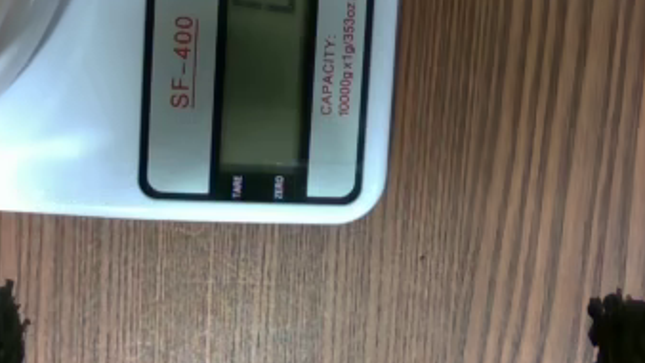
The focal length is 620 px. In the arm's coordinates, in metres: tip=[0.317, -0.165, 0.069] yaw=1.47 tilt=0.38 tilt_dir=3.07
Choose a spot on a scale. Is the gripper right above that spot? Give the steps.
Scale: at (193, 107)
Spot straight below the gripper: (323, 221)
Offset right in the image ≈ -0.032 m
Offset up in the image ≈ 0.029 m
Image right, in the arm's axes = (cos(yaw), sin(yaw)) = (cos(1.47), sin(1.47)) = (0.101, 0.995)
Image up, in the arm's axes = (-sin(yaw), cos(yaw)) = (-0.995, 0.101)
Move = offset right × image right + offset up × image up = -0.032 × (0.101, 0.995) + 0.029 × (-0.995, 0.101) = (-0.032, -0.029) m
Goal = tip + move = (0.317, -0.165) + (-0.032, -0.029) = (0.285, -0.194) m
Distance to move = √((-0.032)² + (-0.029)²) = 0.043 m
Lined up (within 0.02 m)? 0.043 ≥ 0.02, so no
